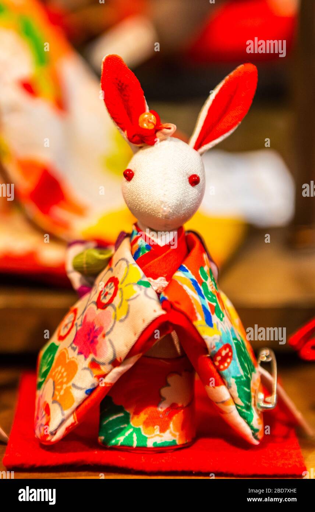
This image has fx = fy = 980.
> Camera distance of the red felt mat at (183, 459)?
12 in
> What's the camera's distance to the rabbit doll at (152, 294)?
12 in
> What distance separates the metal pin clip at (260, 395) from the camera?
12 in
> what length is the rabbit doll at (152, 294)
5 in
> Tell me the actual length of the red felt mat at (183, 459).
4 in
